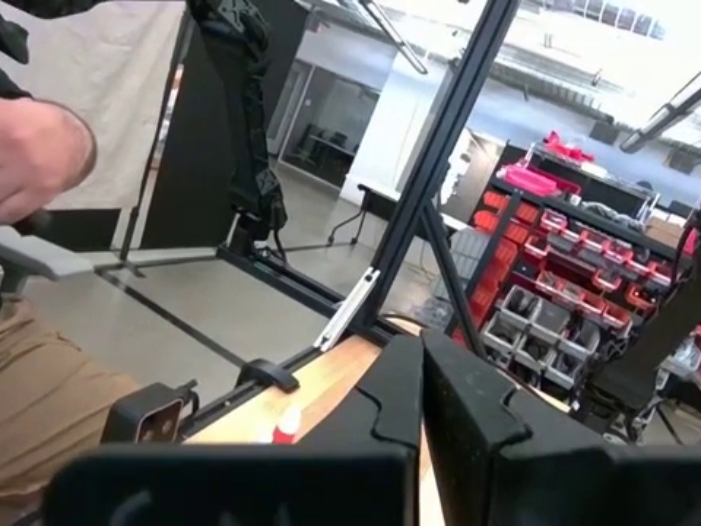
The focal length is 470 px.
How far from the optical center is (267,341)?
2374 mm

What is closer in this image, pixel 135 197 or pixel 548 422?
pixel 548 422

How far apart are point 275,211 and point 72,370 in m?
0.39

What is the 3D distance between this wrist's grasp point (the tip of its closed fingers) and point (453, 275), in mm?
585

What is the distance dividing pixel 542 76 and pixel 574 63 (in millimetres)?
288

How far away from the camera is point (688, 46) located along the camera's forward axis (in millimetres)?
3062

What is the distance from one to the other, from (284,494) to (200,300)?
2.60 m

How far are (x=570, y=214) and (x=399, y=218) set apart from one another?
1.75 metres

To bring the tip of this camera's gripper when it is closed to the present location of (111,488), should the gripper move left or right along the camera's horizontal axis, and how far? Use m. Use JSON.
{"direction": "left", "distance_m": 0.034}

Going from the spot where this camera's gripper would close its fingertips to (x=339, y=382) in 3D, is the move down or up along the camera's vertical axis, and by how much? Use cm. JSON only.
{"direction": "down", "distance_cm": 12.7}

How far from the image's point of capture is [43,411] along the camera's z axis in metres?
0.66

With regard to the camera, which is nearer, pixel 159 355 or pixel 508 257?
pixel 159 355

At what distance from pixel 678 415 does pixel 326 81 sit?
4.14 metres

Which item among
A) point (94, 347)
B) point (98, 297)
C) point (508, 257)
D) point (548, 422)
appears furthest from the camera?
point (508, 257)

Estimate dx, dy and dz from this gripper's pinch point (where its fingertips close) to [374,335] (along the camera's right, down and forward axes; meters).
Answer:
(0.022, 0.093, 0.623)

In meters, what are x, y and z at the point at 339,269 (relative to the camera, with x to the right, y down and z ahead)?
(-0.077, 0.049, 3.541)

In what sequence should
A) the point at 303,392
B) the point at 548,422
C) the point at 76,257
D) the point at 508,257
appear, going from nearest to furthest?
the point at 548,422 < the point at 303,392 < the point at 76,257 < the point at 508,257

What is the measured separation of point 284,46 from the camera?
286.3cm

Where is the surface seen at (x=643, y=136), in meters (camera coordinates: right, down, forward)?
(2.618, -1.130, 4.079)

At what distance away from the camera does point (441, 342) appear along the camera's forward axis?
0.10 metres

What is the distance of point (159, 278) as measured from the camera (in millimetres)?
2574

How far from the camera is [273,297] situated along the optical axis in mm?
2927

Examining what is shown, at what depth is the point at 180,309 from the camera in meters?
2.34

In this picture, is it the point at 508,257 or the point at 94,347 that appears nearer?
the point at 94,347

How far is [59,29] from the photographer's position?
5.978 ft

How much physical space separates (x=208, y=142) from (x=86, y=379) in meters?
2.24

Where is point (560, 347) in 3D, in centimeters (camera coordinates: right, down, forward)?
(95.4, 38.2, 210.1)
